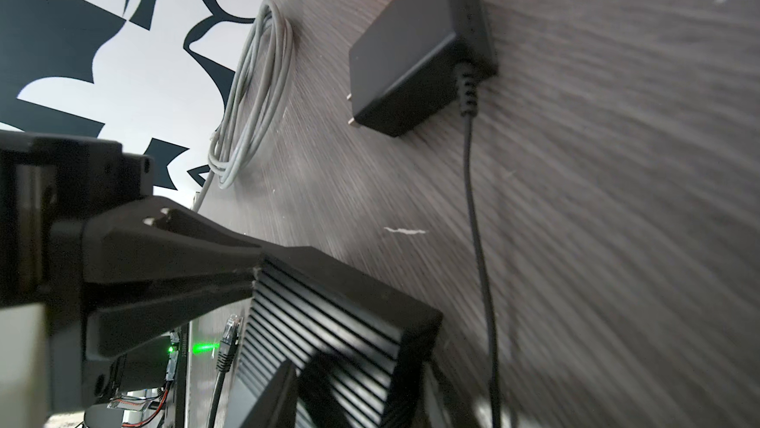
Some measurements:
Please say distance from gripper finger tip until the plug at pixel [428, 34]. 103 millimeters
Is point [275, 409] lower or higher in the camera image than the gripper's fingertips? lower
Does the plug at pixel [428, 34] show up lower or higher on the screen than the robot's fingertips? higher
